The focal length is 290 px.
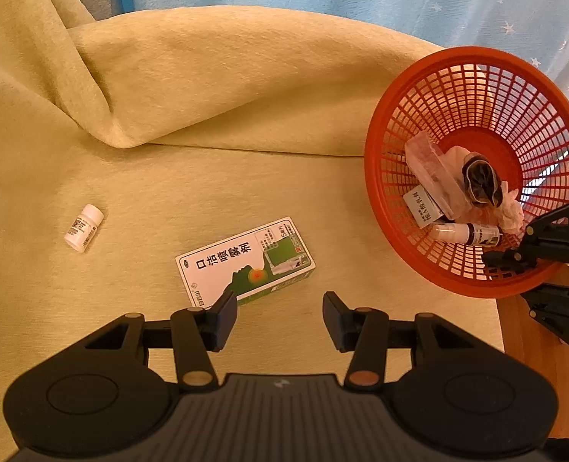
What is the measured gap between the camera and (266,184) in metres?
0.326

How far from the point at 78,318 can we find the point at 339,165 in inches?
13.93

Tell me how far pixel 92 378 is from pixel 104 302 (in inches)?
8.78

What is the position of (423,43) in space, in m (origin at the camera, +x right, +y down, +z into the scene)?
(0.160, -0.217, 0.248)

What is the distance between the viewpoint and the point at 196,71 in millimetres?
238

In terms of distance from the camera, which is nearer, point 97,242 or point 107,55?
point 107,55

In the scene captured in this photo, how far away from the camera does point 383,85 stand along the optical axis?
28.5 centimetres

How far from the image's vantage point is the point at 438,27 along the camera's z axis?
0.333m

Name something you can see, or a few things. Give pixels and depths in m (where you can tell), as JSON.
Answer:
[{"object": "star-patterned blue curtain", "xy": [459, 13]}, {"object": "yellow-green blanket", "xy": [220, 100], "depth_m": 0.266}]

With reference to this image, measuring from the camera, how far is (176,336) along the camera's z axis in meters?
0.080

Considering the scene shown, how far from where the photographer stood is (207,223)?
0.951 feet

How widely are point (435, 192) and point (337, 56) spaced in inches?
6.53

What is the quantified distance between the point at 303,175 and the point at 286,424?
1.027ft

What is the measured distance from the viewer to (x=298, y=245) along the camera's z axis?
0.851ft

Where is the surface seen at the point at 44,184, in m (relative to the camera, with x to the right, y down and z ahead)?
(-0.249, -0.049, 0.214)

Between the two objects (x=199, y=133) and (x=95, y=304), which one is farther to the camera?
(x=199, y=133)

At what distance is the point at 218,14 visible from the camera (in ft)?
0.678
